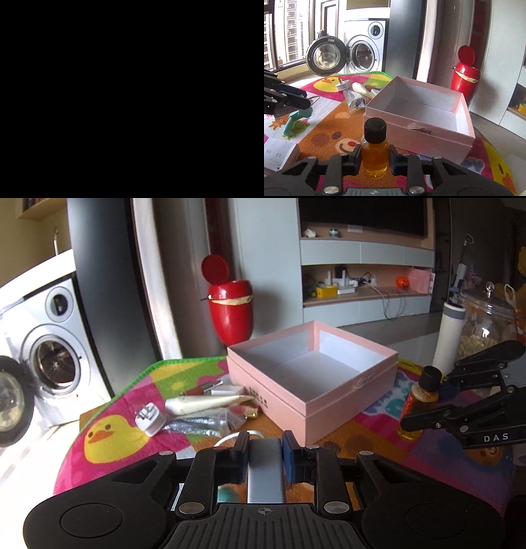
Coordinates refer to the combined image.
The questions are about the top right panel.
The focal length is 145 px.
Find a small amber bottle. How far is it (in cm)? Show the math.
Pixel: (375, 155)
Endpoints: (361, 148), (388, 146)
Apparent size = √((388 − 361)² + (148 − 146)²) = 27 px
Physical size ≈ 2.3 cm
Distance = focal length × physical size / apparent size = 145 × 2.3 / 27 = 12.4 cm
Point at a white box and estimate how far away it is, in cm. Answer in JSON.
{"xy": [275, 154], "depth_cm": 19.1}
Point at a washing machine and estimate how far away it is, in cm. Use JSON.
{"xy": [365, 54], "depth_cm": 158.8}
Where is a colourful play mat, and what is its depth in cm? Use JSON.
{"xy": [337, 122], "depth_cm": 31.6}
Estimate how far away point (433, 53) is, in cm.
112.3
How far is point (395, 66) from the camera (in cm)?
134.1
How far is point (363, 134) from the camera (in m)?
0.28
